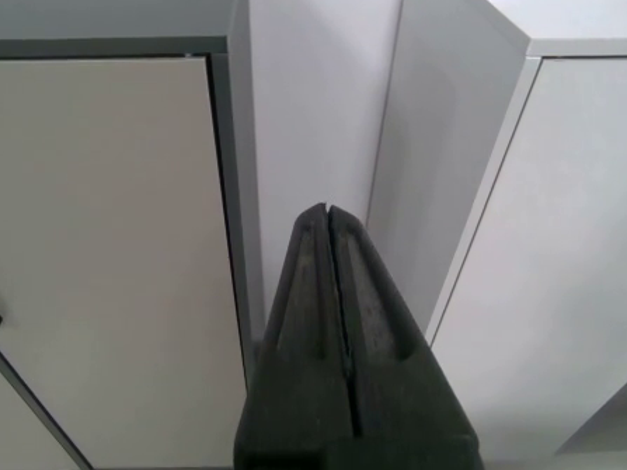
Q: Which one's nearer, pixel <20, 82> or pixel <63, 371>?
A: Pixel <20, 82>.
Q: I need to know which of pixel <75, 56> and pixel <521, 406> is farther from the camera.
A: Pixel <521, 406>.
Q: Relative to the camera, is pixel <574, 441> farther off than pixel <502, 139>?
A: Yes.
